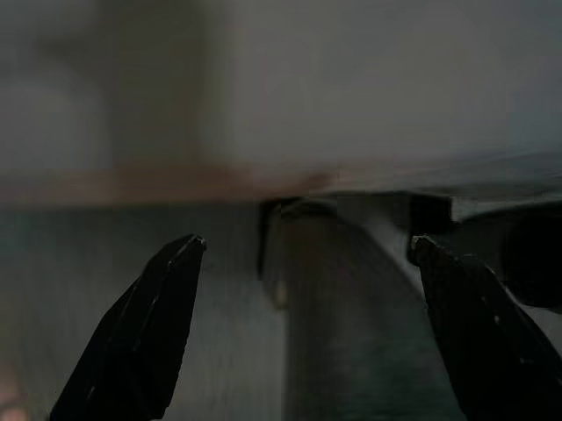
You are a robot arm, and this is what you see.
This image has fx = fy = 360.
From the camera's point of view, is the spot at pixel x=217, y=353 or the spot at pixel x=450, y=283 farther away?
The spot at pixel x=217, y=353.
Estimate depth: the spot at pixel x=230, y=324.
66.6 centimetres.
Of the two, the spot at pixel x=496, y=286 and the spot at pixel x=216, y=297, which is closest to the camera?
The spot at pixel x=496, y=286.
